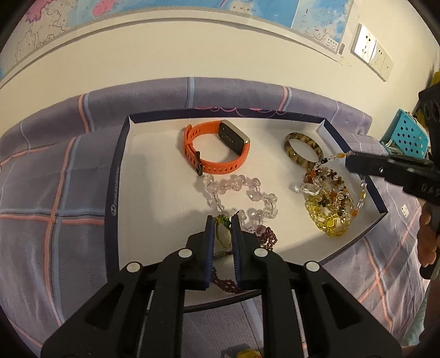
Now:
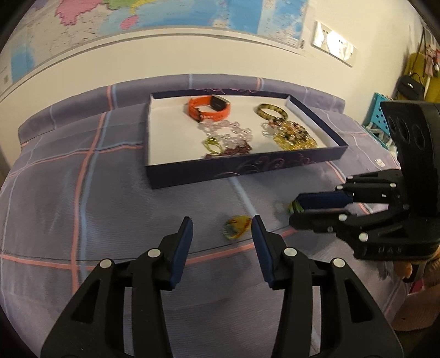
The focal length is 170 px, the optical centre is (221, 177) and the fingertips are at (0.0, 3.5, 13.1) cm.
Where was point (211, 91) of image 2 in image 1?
[221, 111]
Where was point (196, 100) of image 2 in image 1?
[198, 128]
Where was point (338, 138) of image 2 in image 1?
[379, 198]
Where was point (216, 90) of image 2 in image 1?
[228, 111]
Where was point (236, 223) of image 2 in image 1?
out of view
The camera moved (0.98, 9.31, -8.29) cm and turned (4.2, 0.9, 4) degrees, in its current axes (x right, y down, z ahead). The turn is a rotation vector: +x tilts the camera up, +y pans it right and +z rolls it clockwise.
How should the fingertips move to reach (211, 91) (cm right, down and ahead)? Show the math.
Same point in image 1: (221, 111)
Lens distortion: too large to triangulate
Depth ≈ 27.8 cm
Right of the camera ≈ -1.8 cm
Down from the camera ≈ -15.7 cm
Offset = (right, down, depth) - fingertips = (-1.8, -15.7, 27.8) - (0.0, 3.5, 13.1) = (-1.8, -19.2, 14.7) cm
Between the fingers? no
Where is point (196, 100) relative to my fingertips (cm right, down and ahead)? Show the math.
Same point in image 1: (198, 128)
Lens distortion: too large to triangulate
Depth ≈ 26.6 cm
Right of the camera ≈ -4.2 cm
Down from the camera ≈ -13.2 cm
Offset = (right, down, depth) - fingertips = (-4.2, -13.2, 26.6) - (0.0, 3.5, 13.1) = (-4.2, -16.7, 13.5) cm
Between the fingers? no
